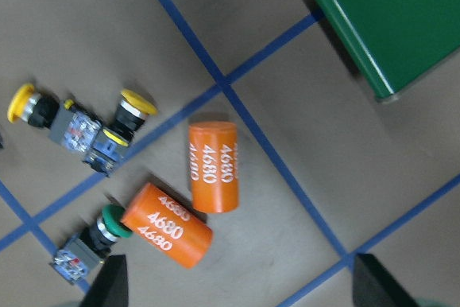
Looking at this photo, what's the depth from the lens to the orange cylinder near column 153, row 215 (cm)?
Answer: 33.3 centimetres.
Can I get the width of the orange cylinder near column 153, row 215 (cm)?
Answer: 4.2 centimetres.
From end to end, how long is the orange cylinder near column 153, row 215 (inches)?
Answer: 3.3 inches.
